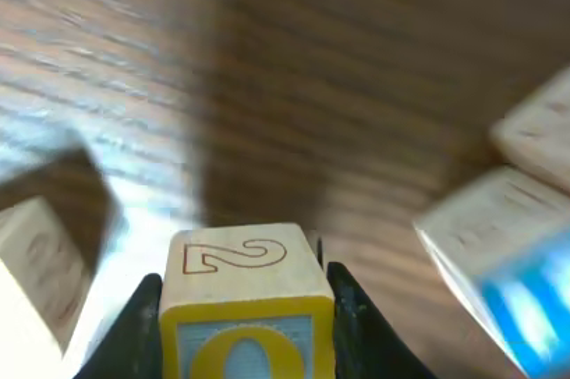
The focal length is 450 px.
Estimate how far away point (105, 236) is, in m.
0.12
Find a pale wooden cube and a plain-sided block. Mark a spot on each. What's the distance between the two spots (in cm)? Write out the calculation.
Pale wooden cube: at (247, 293), depth ≈ 7.8 cm
Plain-sided block: at (535, 271), depth ≈ 9.6 cm
Difference in the image plane ≈ 6.2 cm
Depth difference = 9.6 - 7.8 = 1.8 cm
Distance = sqrt(difference in the image plane^2 + depth difference^2) = sqrt(6.2^2 + 1.8^2) = 6.5 cm
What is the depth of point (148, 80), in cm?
11.0
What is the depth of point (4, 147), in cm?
11.3
